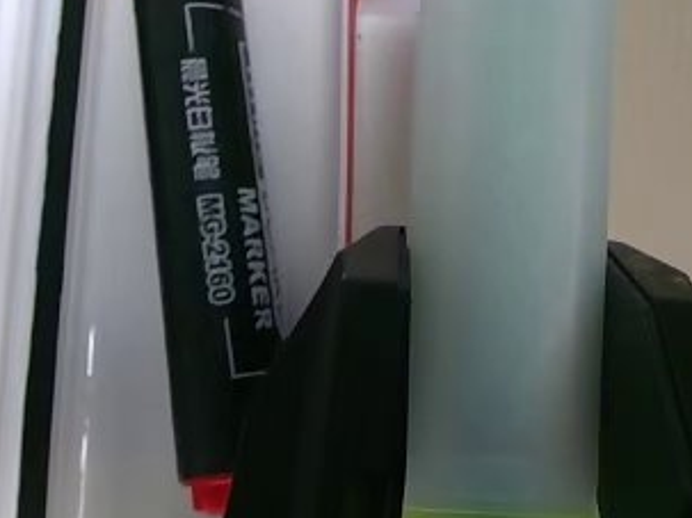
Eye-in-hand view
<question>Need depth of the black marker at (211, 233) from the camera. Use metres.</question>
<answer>0.138 m.</answer>
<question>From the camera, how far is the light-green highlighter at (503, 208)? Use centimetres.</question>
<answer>10.5 cm.</answer>
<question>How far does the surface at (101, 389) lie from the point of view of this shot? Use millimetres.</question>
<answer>146 mm.</answer>
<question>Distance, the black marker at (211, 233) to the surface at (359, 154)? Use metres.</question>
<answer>0.029 m.</answer>
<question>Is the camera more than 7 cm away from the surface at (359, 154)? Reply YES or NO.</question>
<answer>YES.</answer>
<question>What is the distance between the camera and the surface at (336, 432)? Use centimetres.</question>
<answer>8.2 cm.</answer>
